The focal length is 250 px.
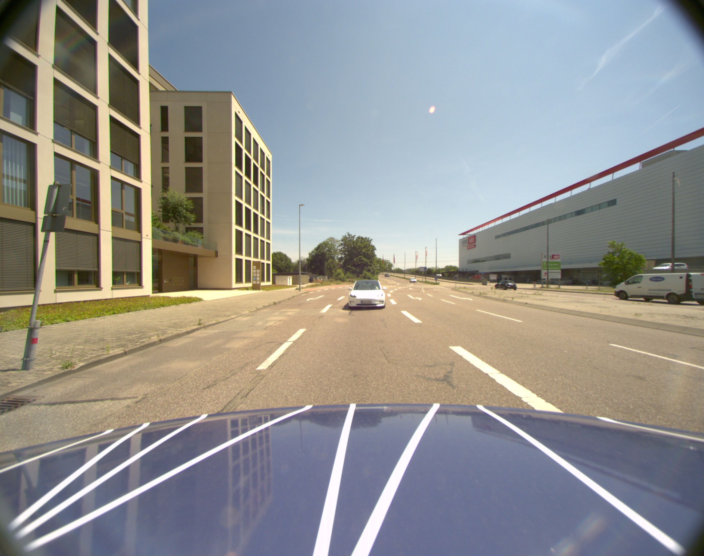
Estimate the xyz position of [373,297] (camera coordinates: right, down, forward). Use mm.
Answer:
(989, 839, 12328)

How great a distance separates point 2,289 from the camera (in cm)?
998

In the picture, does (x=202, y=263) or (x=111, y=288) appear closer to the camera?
(x=111, y=288)

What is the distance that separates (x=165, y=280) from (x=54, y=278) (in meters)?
13.0

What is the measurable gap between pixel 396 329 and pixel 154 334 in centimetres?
755

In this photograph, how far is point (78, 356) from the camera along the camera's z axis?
566 cm

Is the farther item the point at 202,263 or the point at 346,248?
the point at 346,248

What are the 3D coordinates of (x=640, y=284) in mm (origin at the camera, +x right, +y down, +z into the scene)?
(19958, 283, 17158)

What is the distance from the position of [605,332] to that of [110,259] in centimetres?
2258

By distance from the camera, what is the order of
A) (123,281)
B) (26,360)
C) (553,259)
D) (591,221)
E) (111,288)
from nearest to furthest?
(26,360)
(111,288)
(123,281)
(553,259)
(591,221)

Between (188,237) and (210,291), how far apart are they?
20.2ft

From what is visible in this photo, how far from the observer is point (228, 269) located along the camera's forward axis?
2883 centimetres

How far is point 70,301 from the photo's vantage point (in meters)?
12.2

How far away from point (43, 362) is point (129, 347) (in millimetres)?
1369

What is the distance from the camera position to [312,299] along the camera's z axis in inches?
740

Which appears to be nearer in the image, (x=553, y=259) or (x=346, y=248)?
(x=553, y=259)

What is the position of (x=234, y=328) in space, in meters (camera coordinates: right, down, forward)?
(-4.33, 1.73, 9.00)

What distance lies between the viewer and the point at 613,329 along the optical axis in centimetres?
739

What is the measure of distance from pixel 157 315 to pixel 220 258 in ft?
63.3

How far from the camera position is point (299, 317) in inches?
429

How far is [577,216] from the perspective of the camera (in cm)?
7478

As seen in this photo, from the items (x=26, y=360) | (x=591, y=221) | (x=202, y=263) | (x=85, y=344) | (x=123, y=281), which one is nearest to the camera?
(x=26, y=360)

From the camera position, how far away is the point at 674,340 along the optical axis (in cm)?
611
